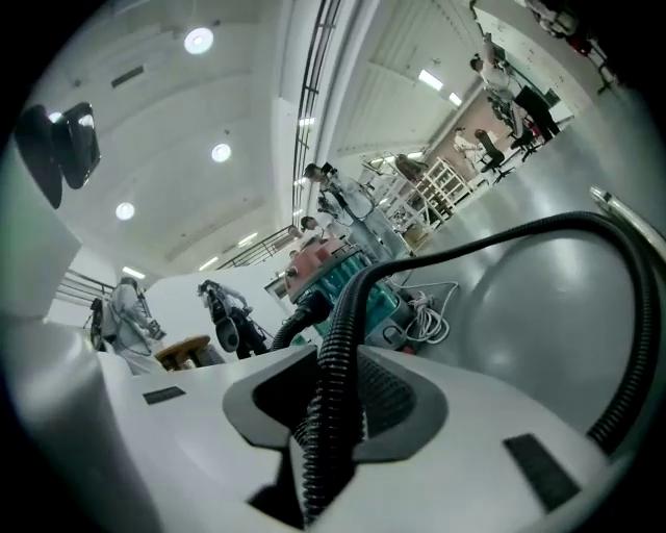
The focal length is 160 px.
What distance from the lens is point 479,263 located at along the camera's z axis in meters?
0.47

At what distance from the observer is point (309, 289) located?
0.46 metres

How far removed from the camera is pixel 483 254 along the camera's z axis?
496mm

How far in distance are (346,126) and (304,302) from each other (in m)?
3.37

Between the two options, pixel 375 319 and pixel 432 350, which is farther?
pixel 375 319

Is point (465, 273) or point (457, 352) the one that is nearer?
point (457, 352)

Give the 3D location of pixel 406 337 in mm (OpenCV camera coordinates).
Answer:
(173, 175, 365)

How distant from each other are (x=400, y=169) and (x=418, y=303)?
2.78m

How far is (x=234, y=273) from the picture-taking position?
3920 mm

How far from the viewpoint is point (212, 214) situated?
214.28 inches

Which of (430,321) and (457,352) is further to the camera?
(430,321)

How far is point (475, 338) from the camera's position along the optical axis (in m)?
0.26

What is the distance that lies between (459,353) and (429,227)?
2.52 metres

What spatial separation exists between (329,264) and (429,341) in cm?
34.5

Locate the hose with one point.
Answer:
[338, 354]

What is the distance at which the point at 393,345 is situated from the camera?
359 millimetres

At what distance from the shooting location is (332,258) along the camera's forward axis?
18.38 inches

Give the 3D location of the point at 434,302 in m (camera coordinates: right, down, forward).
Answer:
(0.324, 0.113, 0.478)
